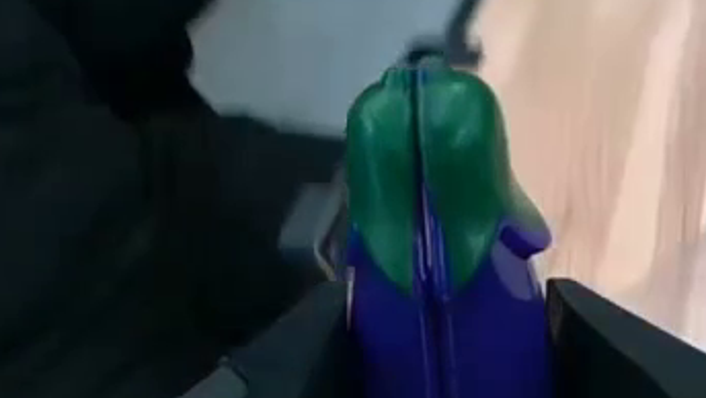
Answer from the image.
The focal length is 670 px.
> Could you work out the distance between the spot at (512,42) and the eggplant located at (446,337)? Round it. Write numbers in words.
Forty-four centimetres.
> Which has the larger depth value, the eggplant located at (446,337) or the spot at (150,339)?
The spot at (150,339).
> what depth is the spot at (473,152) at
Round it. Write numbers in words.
Eight centimetres.
